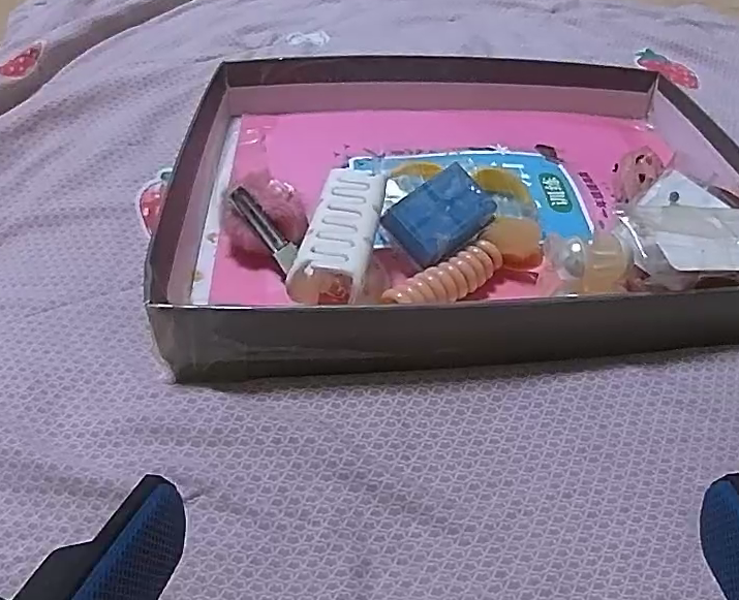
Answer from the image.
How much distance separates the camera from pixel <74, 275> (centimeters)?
Approximately 28.2 cm.

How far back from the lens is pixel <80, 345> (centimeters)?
Approximately 25.0 cm.

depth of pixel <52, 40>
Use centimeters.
Approximately 46.4 cm.

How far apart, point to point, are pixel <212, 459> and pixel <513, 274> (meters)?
Approximately 0.157 m.

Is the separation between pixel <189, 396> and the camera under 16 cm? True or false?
False.

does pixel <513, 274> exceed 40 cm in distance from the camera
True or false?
False.

